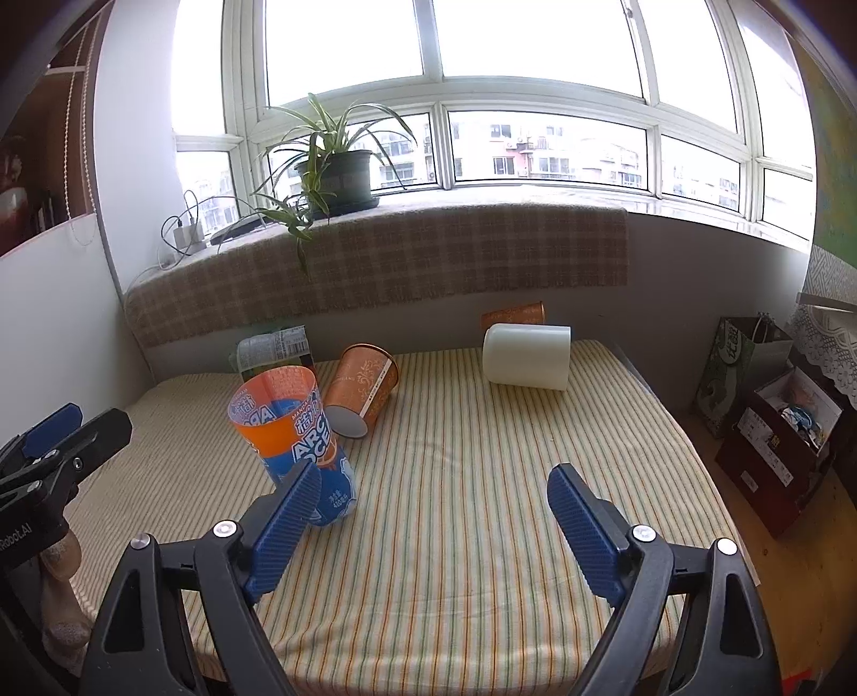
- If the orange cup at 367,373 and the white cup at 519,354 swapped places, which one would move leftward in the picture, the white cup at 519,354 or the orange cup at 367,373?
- the white cup
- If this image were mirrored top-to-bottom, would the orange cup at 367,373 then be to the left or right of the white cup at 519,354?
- left
